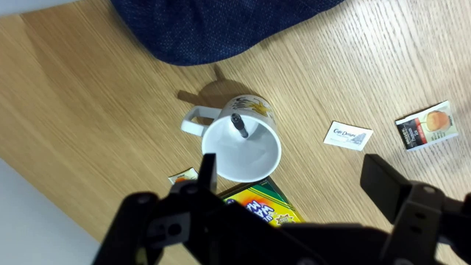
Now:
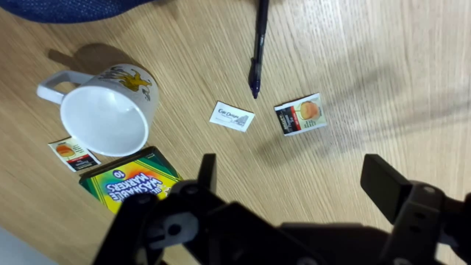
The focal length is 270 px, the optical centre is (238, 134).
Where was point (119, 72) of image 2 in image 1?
[246, 101]
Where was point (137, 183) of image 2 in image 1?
hidden
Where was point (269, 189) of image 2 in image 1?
hidden
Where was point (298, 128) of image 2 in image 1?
[424, 141]
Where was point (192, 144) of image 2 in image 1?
[304, 168]
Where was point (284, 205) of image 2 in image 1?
hidden
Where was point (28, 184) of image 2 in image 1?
hidden
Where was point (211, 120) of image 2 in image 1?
[325, 141]
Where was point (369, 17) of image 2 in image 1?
out of view
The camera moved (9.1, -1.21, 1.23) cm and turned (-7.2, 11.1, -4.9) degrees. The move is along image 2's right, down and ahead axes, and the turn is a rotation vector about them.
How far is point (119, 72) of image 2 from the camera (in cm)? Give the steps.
In image 1: (246, 101)
Lens distortion: small
Corrected for the turn = (246, 101) rotated by (7.2, -11.1, 4.9) degrees = (197, 64)
Shift in x = 197 - 119 = 78 px
Pixels from centre = 197 - 238 = -41 px
Depth = (focal length * move right - pixels from centre * move ahead) / shift = (270 * 9.1 - (-41) * 1.23) / 78 = (2457 - (-50.43)) / 78 = 2507.43 / 78 = 32.1 cm
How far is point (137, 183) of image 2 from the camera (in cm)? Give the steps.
In image 1: hidden, so can't triangulate
Estimated depth: about 46.9 cm
